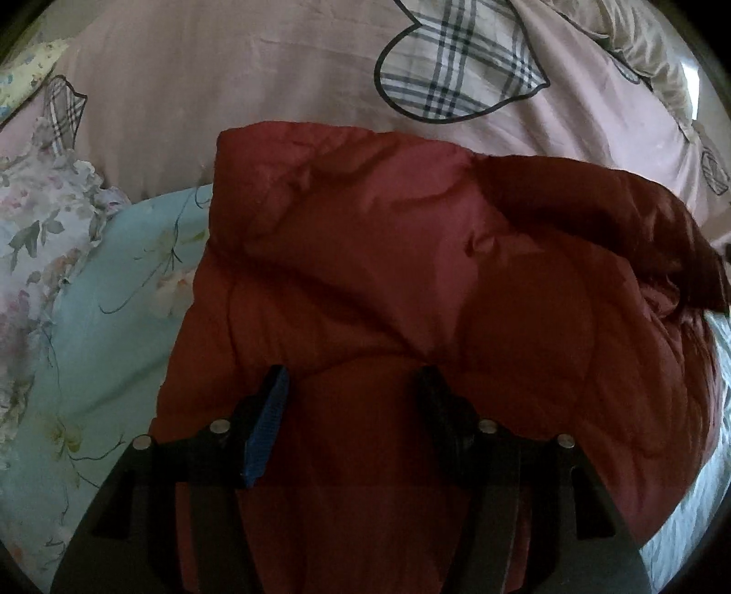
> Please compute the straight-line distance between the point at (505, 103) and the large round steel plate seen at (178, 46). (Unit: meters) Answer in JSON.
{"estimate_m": null}
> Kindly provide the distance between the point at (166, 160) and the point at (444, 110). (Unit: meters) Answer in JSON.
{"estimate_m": 0.315}
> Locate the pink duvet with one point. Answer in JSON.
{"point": [273, 68]}
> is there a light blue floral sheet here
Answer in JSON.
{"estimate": true}
